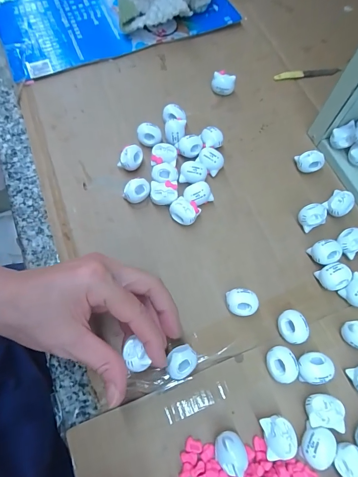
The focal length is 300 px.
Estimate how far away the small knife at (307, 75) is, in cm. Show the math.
Edges: (273, 77), (340, 71)
Physical span across the line of sight ~ 8.2 cm
Span in the image = sqrt((340 - 273)**2 + (77 - 71)**2) = 67 px
Distance from the camera = focal length * physical span / span in the image = 300 * 8.2 / 67 = 36.7 cm
